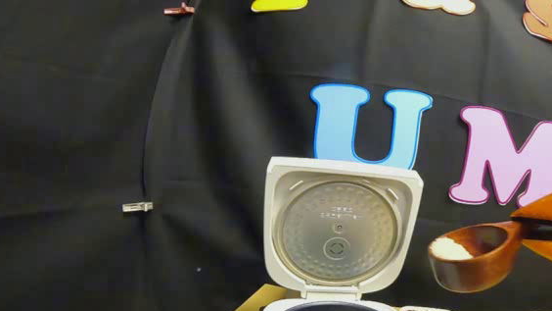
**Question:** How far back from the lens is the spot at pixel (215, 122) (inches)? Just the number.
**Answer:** 36.3

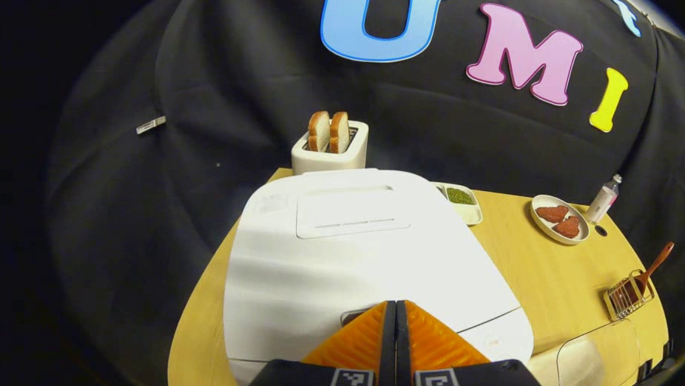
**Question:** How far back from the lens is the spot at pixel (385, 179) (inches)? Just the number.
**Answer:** 11.9

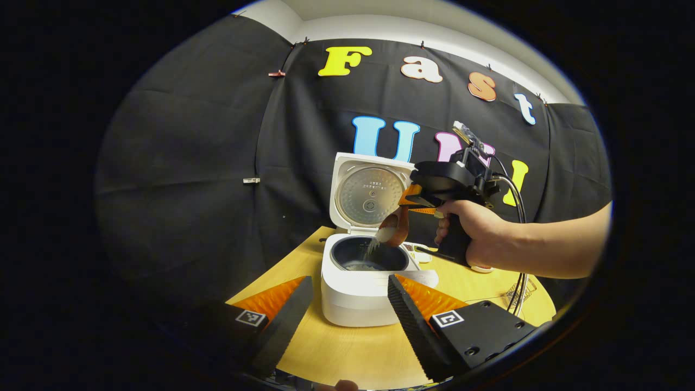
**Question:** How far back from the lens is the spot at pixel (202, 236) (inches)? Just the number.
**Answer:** 22.2

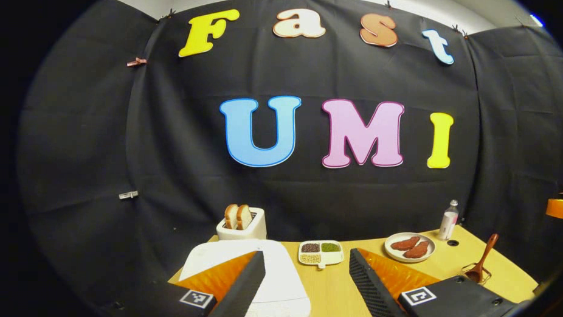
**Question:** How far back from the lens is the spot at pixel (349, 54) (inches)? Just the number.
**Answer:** 26.8

